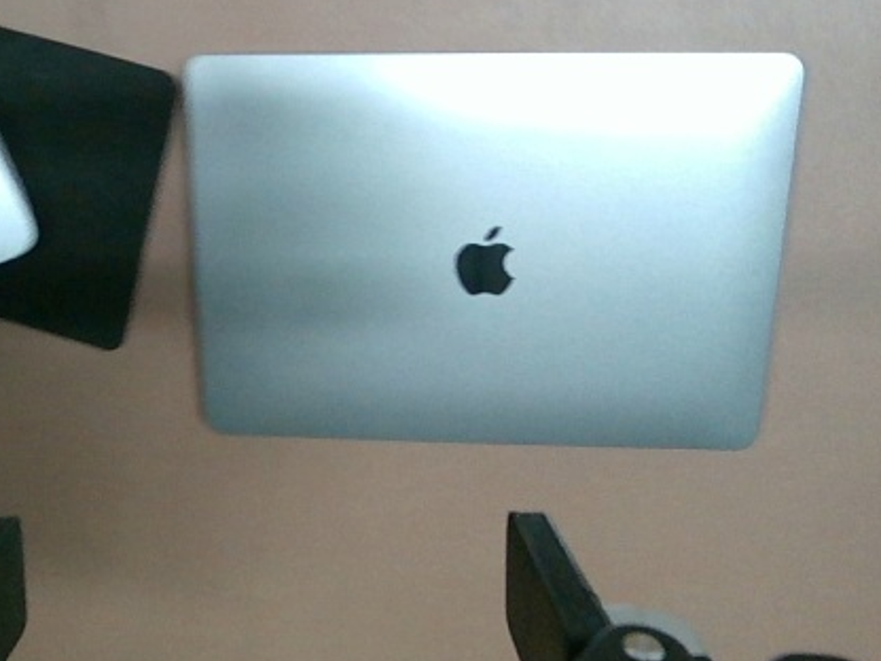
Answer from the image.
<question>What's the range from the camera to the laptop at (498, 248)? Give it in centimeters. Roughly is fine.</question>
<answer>about 43 cm</answer>
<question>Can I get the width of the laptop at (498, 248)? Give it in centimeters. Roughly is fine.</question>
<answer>about 21 cm</answer>
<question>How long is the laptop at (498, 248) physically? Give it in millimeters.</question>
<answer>about 305 mm</answer>
